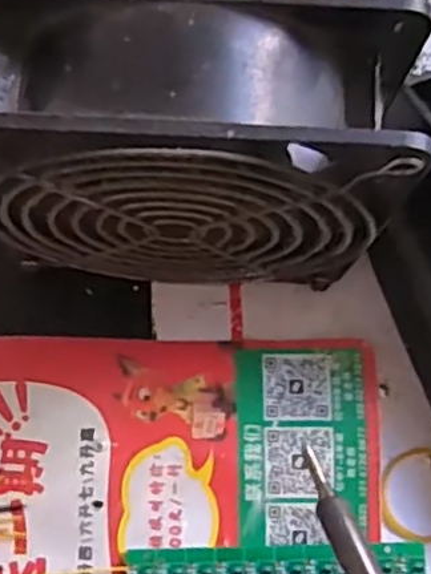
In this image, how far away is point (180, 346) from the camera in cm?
28.4

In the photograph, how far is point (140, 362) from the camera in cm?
28.0

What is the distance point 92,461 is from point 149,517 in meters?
0.028

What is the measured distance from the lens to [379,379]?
0.286 metres

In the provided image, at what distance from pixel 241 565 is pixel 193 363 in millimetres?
72

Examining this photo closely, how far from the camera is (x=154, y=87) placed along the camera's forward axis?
0.600 ft

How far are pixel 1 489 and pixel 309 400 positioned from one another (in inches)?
4.39

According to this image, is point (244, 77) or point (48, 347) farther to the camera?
point (48, 347)

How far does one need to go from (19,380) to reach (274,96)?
0.140 m

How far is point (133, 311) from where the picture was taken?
28.9 centimetres

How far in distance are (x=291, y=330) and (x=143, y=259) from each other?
0.063 metres

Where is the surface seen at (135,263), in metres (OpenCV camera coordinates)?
(-0.027, -0.008, 0.267)

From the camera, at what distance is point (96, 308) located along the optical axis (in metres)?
0.289

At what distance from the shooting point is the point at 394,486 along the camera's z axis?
279 millimetres

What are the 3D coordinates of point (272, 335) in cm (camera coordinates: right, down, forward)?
(2.0, 1.8, 28.7)

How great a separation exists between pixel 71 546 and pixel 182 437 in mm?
53

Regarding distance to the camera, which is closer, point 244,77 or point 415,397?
point 244,77

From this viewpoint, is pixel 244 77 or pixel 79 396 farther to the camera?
pixel 79 396

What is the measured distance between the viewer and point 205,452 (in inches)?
10.76

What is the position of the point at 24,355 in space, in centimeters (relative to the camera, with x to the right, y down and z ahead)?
(-6.8, 2.4, 27.4)

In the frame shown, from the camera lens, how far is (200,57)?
18.5 centimetres
